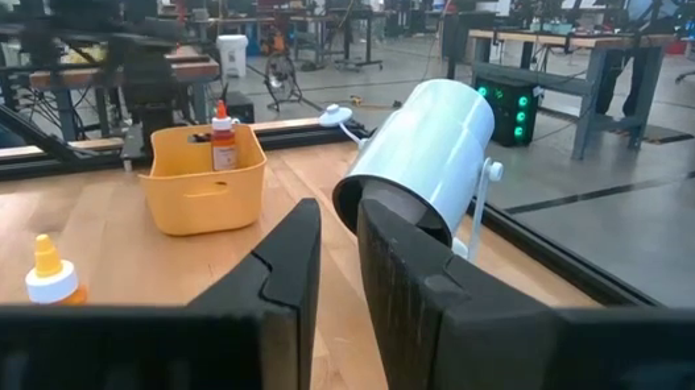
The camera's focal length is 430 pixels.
wrist-cam gripper alignment to the bottle seen at (56,289) (cm): left: 15.7, then down: 11.1
the white lamp seen at (422,167) lateral position vs fingertips (cm): right: 8.5
remaining gripper advance to the bottle seen at (56,289) (cm): 11.3
the white lamp seen at (422,167) distance along gripper axis (cm): 21.8
